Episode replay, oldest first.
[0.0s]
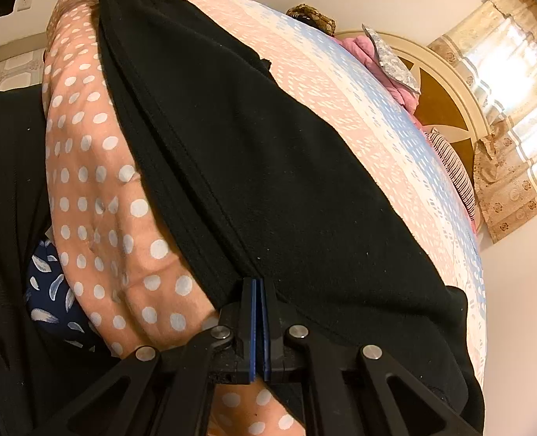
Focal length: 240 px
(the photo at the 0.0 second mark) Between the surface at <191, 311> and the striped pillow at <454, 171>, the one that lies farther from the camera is the striped pillow at <454, 171>.
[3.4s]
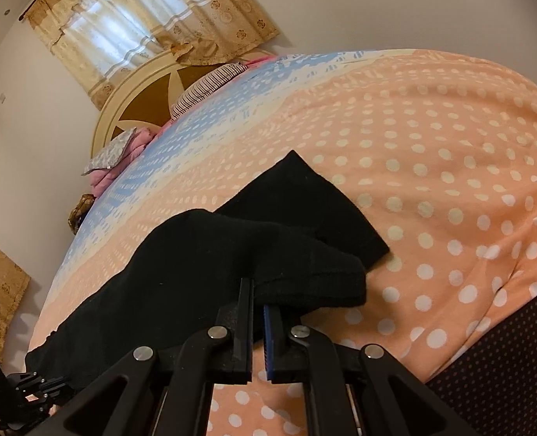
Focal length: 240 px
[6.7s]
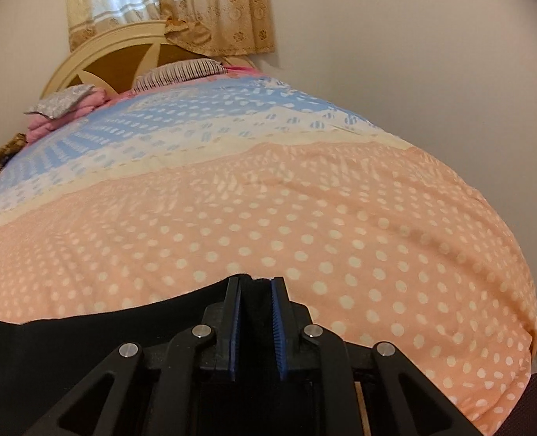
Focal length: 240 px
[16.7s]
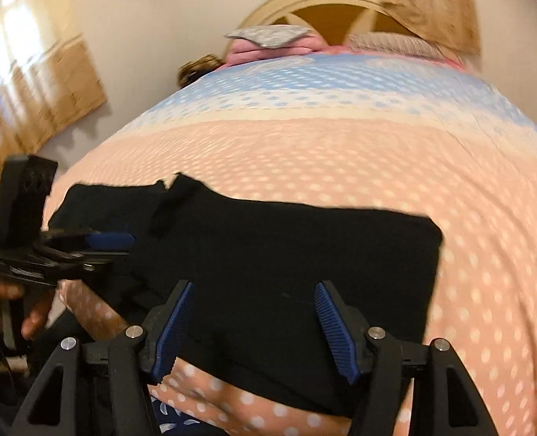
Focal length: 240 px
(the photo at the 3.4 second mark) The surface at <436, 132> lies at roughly 15 centimetres from the camera.
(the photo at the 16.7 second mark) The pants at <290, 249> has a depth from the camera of 17 centimetres.
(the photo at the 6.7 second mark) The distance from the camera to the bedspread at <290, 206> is 24 centimetres.
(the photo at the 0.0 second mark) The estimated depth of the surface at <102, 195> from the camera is 10 centimetres.
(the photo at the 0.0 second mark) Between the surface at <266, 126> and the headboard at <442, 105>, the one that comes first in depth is the surface at <266, 126>.
